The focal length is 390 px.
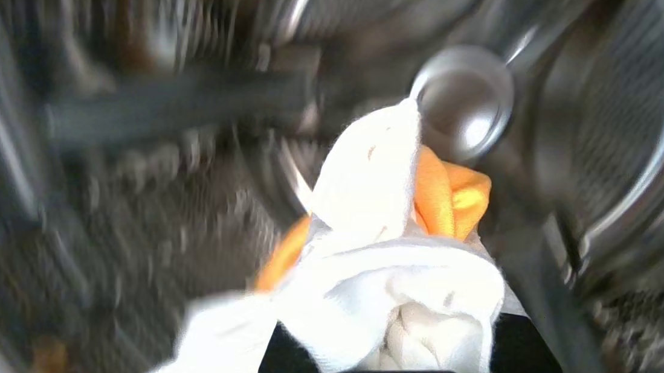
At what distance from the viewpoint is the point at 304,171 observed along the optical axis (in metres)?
0.572

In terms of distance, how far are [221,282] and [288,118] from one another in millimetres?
247

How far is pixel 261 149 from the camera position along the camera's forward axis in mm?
547

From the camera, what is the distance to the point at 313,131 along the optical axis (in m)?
0.573

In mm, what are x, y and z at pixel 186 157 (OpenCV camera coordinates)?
(-164, -33, 451)

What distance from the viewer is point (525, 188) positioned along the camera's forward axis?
1.691 ft

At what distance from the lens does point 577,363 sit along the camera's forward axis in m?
0.357

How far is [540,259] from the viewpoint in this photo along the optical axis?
0.479m

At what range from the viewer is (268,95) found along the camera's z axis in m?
0.515

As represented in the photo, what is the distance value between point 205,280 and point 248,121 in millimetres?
219

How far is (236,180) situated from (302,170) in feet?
0.333

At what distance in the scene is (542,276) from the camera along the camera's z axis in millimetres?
459

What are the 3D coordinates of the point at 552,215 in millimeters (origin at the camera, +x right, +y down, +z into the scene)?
(292, 38, 499)

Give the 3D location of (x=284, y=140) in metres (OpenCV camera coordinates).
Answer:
(-0.067, -0.065, 0.564)

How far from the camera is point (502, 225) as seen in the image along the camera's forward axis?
0.529m
